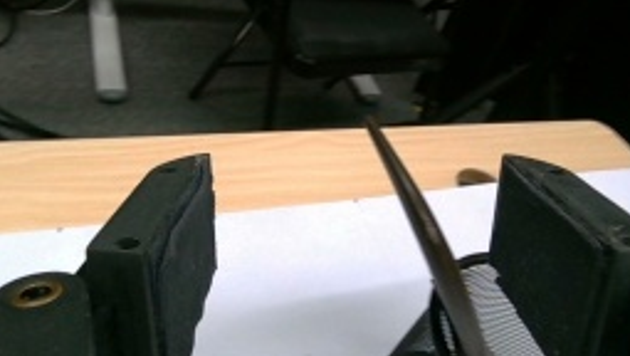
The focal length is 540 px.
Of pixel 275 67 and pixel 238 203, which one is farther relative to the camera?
pixel 275 67

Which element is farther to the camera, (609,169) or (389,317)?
(609,169)

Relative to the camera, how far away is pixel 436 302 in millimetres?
224

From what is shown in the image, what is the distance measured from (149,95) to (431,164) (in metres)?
1.086

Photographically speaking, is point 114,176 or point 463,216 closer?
point 114,176

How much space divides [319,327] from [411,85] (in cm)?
152.5

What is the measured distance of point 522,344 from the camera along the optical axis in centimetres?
26.2

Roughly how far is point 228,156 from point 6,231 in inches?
6.37

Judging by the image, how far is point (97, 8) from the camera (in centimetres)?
152.5

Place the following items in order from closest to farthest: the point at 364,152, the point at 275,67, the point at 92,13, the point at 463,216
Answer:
1. the point at 463,216
2. the point at 364,152
3. the point at 275,67
4. the point at 92,13

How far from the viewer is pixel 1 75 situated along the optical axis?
131.2 centimetres

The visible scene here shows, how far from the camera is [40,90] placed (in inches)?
51.75

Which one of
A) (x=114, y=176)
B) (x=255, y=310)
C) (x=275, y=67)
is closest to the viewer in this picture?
(x=255, y=310)

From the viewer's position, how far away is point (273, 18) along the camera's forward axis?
1.000 m

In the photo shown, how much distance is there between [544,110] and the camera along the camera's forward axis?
1438mm

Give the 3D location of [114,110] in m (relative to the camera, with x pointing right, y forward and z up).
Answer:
(-0.494, 1.334, 0.167)

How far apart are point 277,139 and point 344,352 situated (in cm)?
20.4

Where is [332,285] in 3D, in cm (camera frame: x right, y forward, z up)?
(1.1, 33.7, -6.8)

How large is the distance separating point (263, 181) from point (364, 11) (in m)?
0.796

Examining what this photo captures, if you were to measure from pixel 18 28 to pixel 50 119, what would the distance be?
37.0 cm

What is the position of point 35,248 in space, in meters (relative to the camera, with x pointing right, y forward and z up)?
(-0.156, 0.300, -0.040)

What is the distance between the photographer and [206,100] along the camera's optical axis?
57.09 inches

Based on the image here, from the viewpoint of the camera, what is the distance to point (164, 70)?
149.2 centimetres
